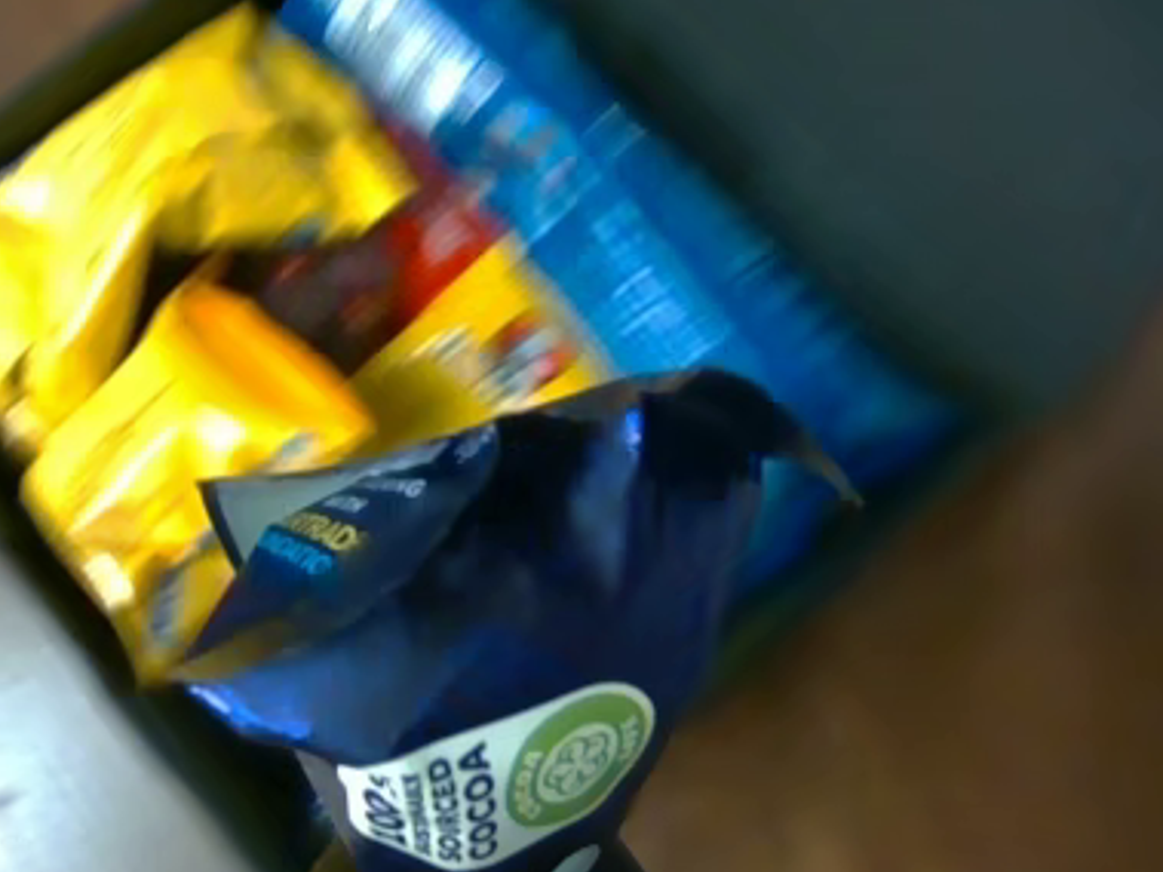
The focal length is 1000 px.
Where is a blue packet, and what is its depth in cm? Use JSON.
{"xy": [673, 277], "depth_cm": 21.6}
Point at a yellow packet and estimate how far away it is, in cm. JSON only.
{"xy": [222, 403], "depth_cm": 19.9}
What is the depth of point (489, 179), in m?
0.23
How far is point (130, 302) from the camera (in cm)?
21.5
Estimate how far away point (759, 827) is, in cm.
26.7
